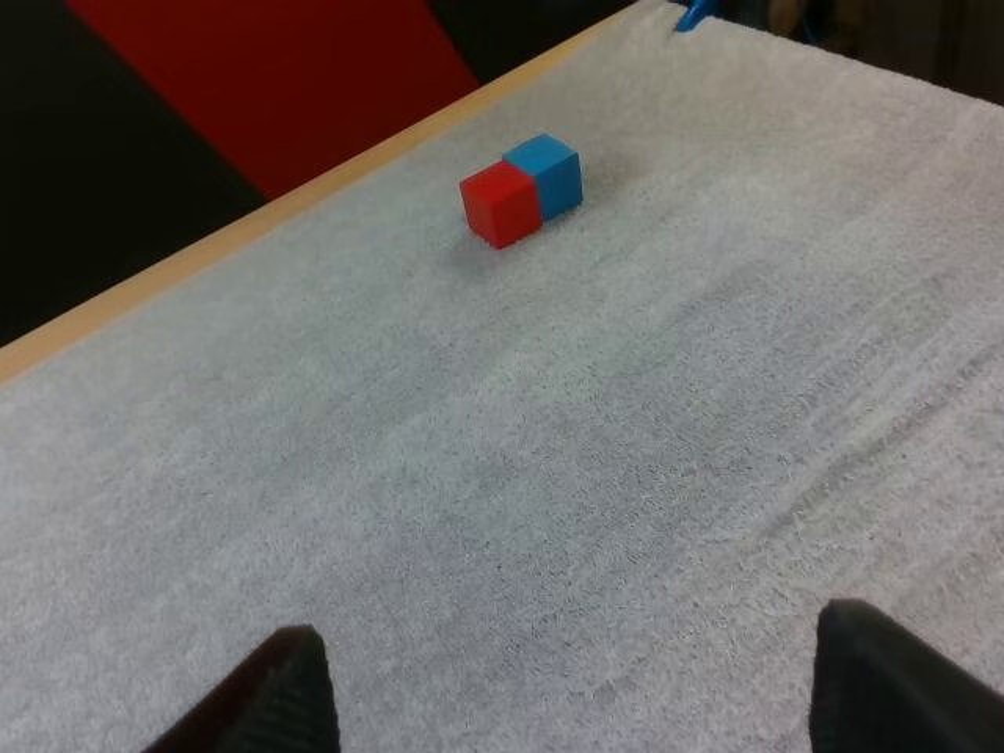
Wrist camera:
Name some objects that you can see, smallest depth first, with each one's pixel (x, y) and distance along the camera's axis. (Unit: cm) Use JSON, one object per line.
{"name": "red cube", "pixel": [501, 203], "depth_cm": 64.7}
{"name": "blue cube", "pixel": [554, 168], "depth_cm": 66.5}

